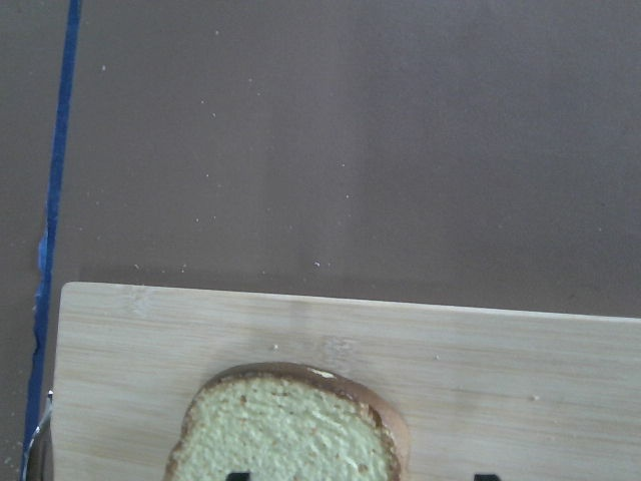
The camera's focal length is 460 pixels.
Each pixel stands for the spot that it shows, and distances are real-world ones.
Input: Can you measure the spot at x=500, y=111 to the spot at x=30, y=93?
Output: around 0.287 m
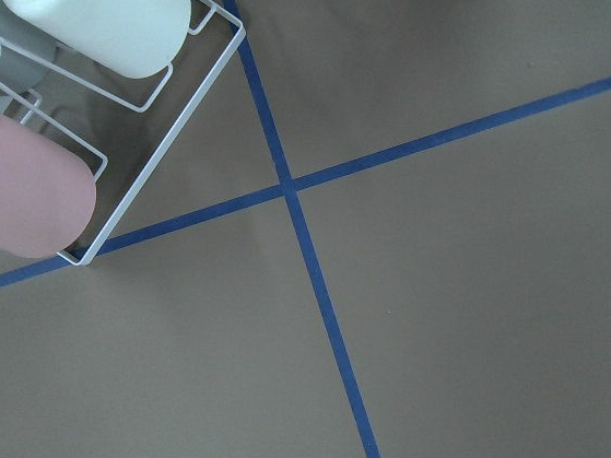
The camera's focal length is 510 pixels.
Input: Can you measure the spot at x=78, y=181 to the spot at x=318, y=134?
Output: around 0.175 m
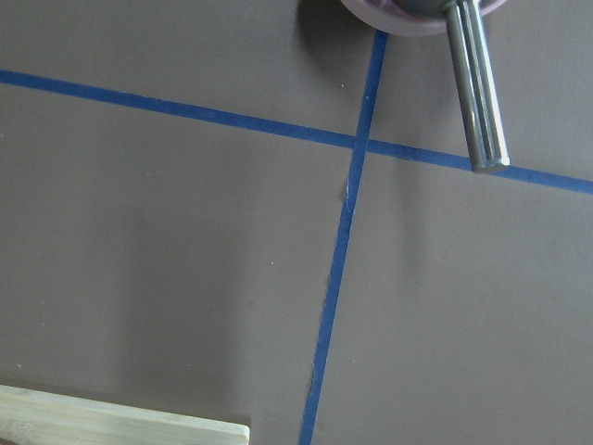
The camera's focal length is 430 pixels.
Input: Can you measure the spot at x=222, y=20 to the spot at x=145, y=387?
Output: around 0.292 m
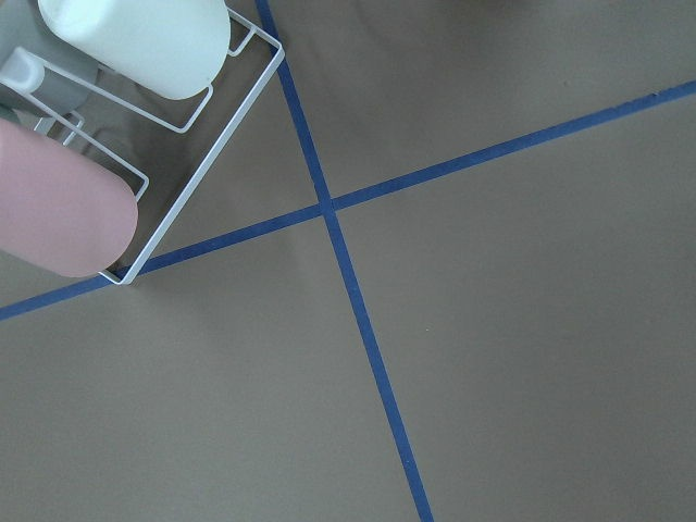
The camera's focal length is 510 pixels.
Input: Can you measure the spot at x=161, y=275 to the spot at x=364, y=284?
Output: around 0.161 m
